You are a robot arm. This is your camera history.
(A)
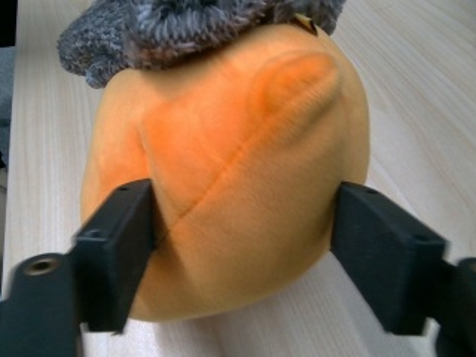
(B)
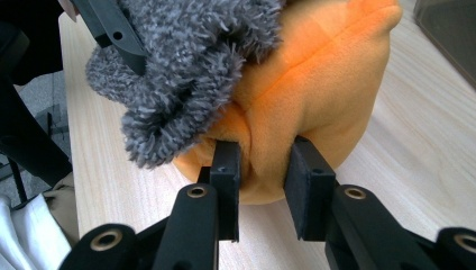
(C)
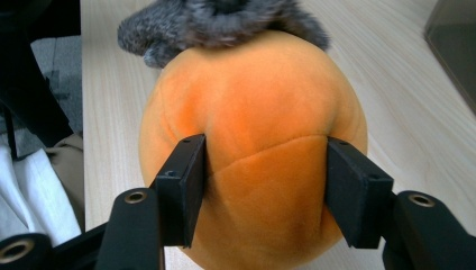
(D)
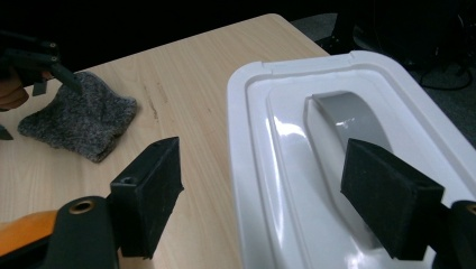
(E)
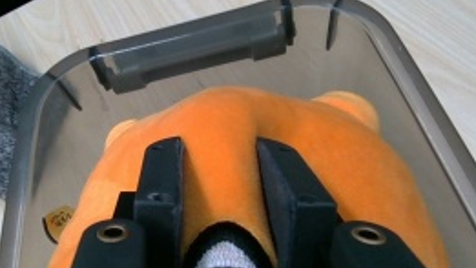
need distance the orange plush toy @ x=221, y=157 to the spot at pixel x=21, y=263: ~4 inches
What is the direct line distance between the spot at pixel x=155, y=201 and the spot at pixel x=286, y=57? ~6 inches
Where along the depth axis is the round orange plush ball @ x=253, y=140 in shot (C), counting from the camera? ~3 inches
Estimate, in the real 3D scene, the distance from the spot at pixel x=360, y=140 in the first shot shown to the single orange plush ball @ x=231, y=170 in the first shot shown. ~2 inches
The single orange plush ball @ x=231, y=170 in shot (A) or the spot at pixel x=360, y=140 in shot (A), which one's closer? the single orange plush ball @ x=231, y=170 in shot (A)
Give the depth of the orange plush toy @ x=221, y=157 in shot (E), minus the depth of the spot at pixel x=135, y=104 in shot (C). -5 inches
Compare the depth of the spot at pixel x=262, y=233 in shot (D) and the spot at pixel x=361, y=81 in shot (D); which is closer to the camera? the spot at pixel x=262, y=233 in shot (D)
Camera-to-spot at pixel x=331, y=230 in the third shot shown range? ~4 inches
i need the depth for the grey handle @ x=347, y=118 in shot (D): ~6 inches
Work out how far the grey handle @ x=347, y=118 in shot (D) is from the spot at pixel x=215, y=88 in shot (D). ~12 inches
